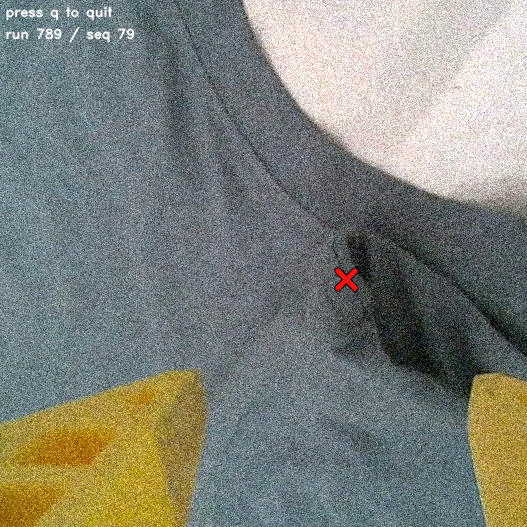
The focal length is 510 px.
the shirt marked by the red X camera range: 15.2 centimeters
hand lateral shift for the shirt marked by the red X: Right by 0.3 centimeters
